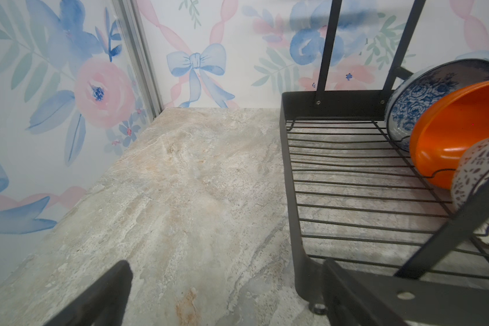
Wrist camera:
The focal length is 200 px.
<question>How far to the side of the end effector does the dish rack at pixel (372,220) lie, in m? A rough figure will do.</question>
<answer>right by 0.17</answer>
